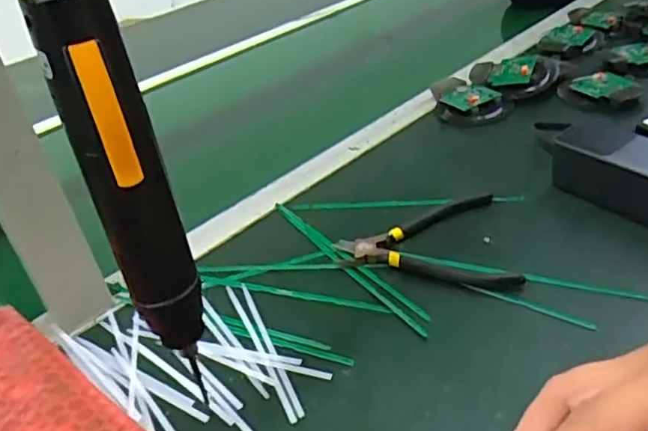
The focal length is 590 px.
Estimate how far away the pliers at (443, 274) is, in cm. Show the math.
Edges: (337, 249), (493, 196)
True size across the line of sight ≈ 13.6 cm
Size in the image = √((493 - 337)² + (249 - 196)²) = 165 px
Depth = focal length · true size / size in the image = 590 · 13.6 / 165 = 48.6 cm
